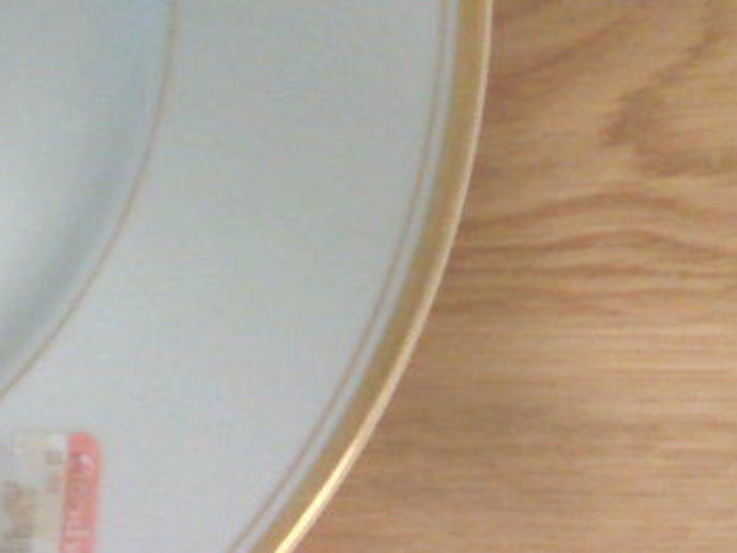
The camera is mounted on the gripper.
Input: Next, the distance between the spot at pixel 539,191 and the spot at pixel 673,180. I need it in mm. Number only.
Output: 20
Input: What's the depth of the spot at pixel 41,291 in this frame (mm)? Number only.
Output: 190
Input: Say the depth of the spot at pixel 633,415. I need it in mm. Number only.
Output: 197
